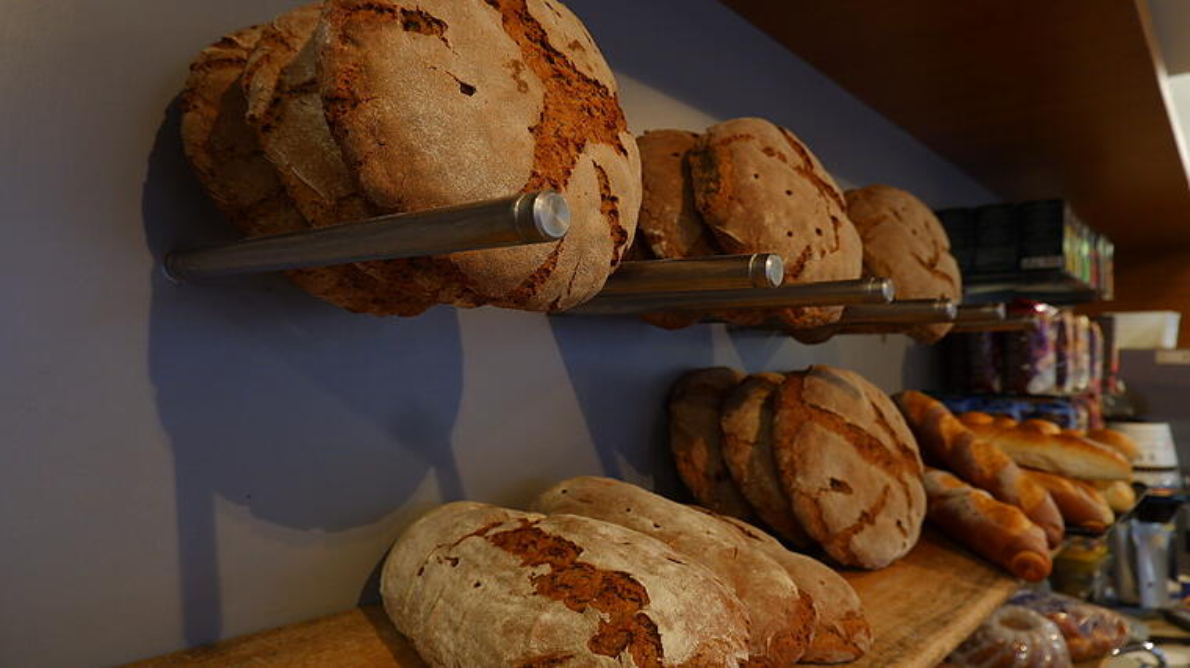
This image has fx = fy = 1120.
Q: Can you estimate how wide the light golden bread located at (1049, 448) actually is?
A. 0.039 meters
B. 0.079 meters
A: B.
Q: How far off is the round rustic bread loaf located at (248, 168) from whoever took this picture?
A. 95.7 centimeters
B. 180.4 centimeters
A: A.
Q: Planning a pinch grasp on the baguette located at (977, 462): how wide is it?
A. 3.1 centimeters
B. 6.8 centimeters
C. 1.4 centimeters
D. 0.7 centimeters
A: B.
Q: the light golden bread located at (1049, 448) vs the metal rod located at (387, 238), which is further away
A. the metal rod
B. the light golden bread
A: B.
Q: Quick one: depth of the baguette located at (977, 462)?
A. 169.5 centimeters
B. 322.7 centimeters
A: A.
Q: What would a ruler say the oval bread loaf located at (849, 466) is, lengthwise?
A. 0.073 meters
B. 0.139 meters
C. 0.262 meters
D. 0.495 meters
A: C.
